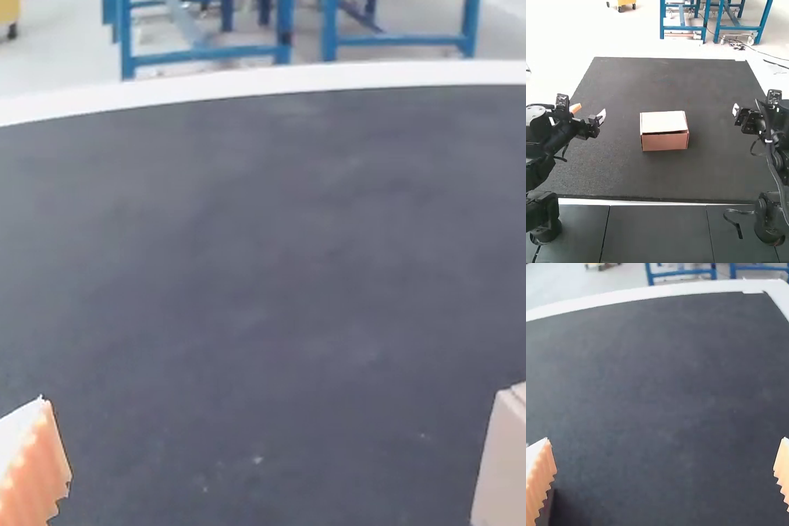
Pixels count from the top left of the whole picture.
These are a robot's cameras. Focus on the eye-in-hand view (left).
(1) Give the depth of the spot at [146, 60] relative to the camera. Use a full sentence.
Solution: From the lens, the spot at [146, 60] is about 310.2 cm away.
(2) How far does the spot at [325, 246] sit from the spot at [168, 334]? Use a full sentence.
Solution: The straight-line distance between the spot at [168, 334] and the spot at [325, 246] is 16.4 cm.
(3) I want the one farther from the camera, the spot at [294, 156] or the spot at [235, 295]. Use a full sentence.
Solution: Of the spot at [294, 156] and the spot at [235, 295], the one with the larger depth is the spot at [294, 156].
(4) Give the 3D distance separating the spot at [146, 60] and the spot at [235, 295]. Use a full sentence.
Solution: The 3D distance between the spot at [146, 60] and the spot at [235, 295] comes to 274.3 cm.
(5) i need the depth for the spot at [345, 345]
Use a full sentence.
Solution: In camera coordinates, the spot at [345, 345] has a depth of 49.6 cm.
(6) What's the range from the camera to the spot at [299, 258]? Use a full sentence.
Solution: The estimated depth of the spot at [299, 258] from the camera is 59.6 cm.
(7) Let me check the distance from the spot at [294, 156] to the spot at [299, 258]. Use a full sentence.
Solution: Measured point to point, the spot at [294, 156] and the spot at [299, 258] are 20.6 cm apart.
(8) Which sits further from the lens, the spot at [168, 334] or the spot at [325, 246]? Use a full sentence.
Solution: Depth comparison of the spot at [325, 246] and the spot at [168, 334]: the farther is the spot at [325, 246].
